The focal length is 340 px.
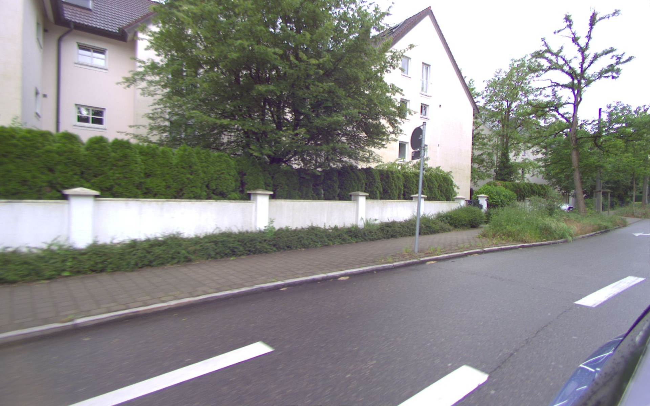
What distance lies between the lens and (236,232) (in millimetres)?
8093

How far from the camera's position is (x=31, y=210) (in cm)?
583

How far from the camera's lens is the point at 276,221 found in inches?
367

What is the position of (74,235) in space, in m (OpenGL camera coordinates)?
(-4.48, -0.64, -6.12)

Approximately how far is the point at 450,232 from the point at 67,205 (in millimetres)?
11882

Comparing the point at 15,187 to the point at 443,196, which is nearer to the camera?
the point at 15,187

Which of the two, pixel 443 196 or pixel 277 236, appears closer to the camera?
pixel 277 236

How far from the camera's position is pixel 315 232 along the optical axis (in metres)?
9.45

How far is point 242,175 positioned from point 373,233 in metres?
4.52

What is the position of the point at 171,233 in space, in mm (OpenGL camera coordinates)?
(-3147, -696, -7078)

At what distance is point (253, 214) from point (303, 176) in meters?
2.36

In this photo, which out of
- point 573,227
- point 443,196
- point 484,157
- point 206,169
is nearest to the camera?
point 206,169

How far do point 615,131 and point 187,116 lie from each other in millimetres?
20562

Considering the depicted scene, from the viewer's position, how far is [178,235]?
23.4 ft

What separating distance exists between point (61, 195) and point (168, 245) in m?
2.12

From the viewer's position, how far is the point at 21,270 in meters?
5.12

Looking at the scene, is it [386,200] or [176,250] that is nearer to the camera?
[176,250]

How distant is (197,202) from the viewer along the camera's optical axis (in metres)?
7.78

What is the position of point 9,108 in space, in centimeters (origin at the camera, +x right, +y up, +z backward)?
(-938, 262, -1012)

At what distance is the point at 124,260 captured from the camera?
19.8 feet

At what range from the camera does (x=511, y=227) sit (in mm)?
11404

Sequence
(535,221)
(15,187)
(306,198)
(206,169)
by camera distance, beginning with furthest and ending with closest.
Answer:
(535,221) > (306,198) > (206,169) > (15,187)

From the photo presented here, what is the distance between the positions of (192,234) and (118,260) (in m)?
1.85
